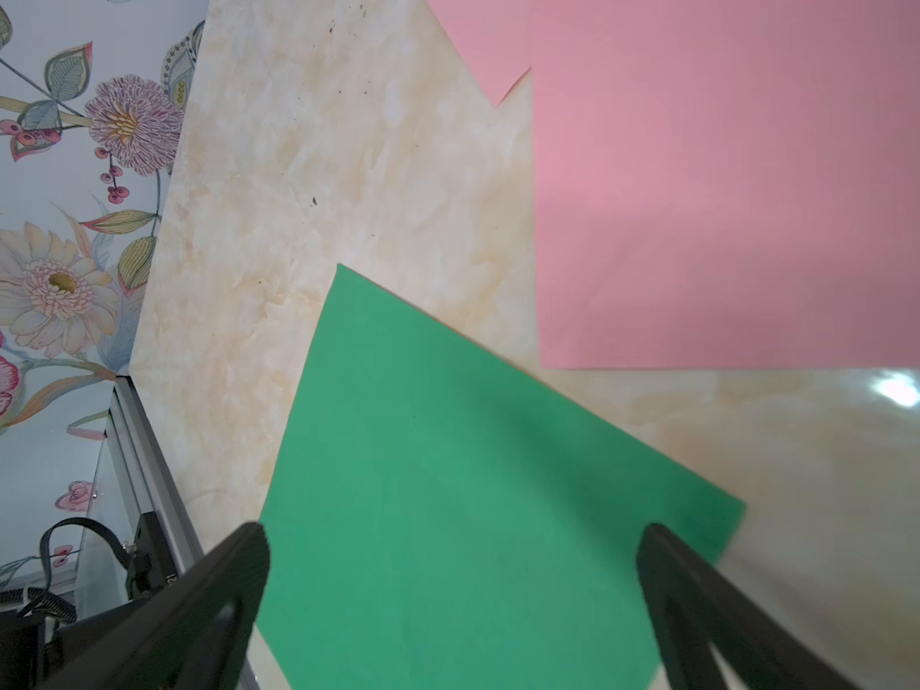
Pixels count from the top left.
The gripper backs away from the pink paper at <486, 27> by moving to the left.
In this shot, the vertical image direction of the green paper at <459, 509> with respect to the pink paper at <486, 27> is down.
